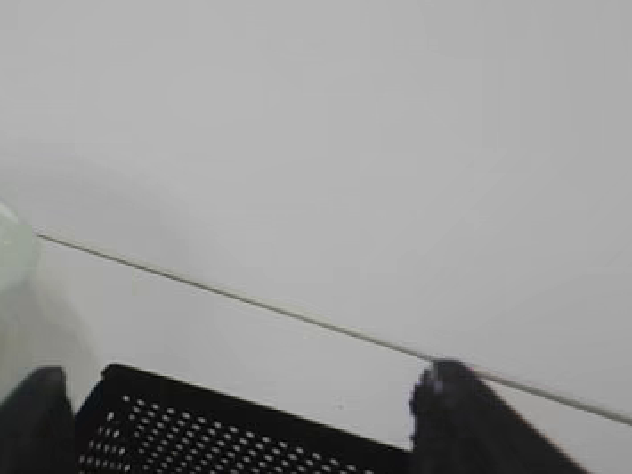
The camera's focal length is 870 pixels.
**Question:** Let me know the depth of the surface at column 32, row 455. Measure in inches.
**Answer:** 3.7

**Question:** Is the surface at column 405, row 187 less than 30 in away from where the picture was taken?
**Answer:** Yep.

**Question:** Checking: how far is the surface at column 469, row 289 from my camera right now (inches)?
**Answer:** 12.7

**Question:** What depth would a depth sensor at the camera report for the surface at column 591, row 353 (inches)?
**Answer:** 11.8

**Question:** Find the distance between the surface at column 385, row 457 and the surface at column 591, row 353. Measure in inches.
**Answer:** 6.5

